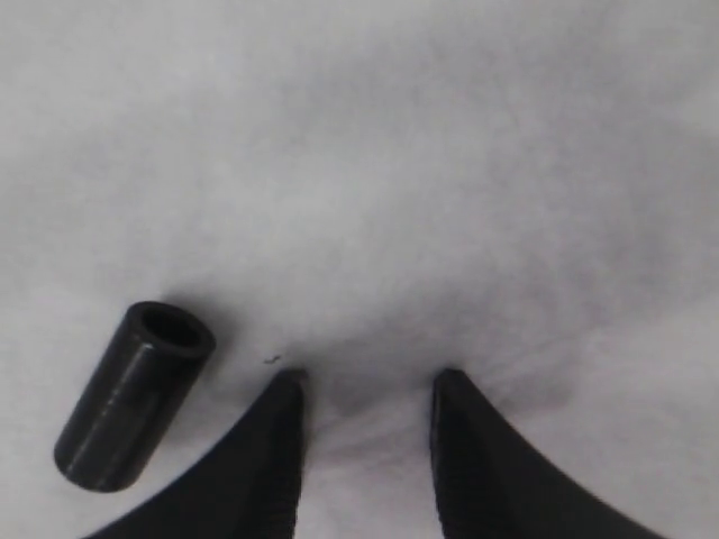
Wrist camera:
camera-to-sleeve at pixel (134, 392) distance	4 inches
